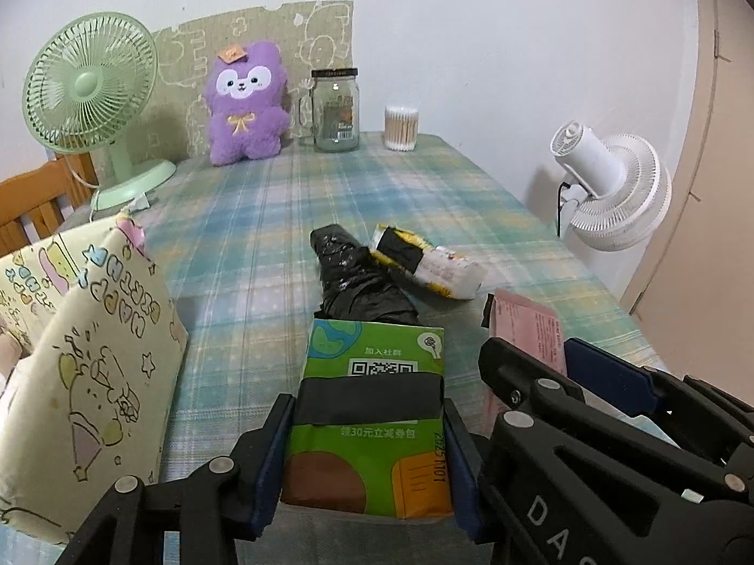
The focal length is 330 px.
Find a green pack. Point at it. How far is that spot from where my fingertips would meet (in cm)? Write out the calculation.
Where the fingertips would meet: at (361, 403), depth ~ 13.1 cm
Green pack: at (372, 420), depth ~ 10.0 cm
Forward = object depth - fingertip depth = 10.0 - 13.1 = -3.1 cm
Right of the fingertips ~ 0.4 cm
Down from the fingertips ~ -0.2 cm
Distance = sqrt(forward**2 + right**2 + down**2) = sqrt((-3.1)**2 + 0.4**2 + (-0.2)**2) = 3.1 cm
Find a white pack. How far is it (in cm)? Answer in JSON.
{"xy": [432, 269], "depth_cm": 20.2}
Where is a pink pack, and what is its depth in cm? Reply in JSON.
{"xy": [526, 328], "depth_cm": 14.1}
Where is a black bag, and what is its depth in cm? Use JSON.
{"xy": [354, 280], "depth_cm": 20.4}
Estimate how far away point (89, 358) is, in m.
0.10
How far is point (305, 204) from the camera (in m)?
0.34
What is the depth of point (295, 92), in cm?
49.7
